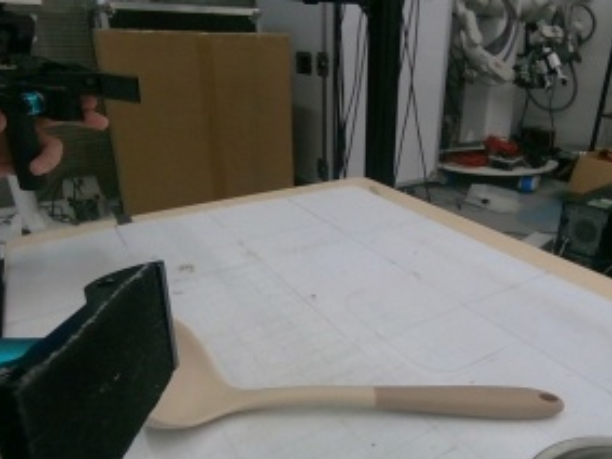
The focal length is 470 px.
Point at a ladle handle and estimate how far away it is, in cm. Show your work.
Location: (468, 401)
Edge pixels: (374, 394), (562, 406)
Span in the image = sqrt((562 - 374)**2 + (406 - 394)**2) = 188 px
Physical span ~ 12.7 cm
Depth = focal length * physical span / span in the image = 470 * 12.7 / 188 = 31.8 cm
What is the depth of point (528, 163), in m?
3.123
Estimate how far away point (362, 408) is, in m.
0.327
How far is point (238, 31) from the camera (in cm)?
208.6
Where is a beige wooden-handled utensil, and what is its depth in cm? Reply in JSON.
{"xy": [202, 397], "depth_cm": 33.5}
